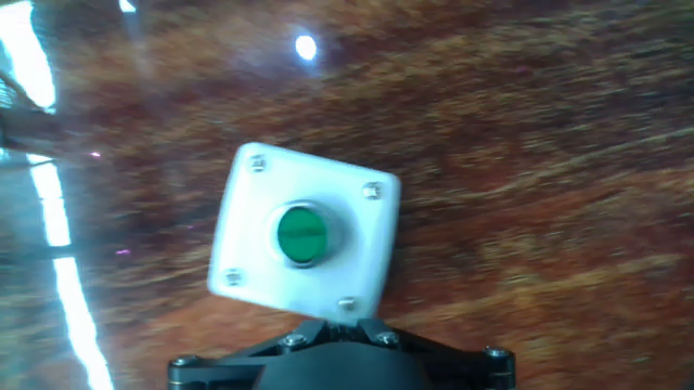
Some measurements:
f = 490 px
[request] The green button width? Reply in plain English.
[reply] Approximately 2.0 centimeters.
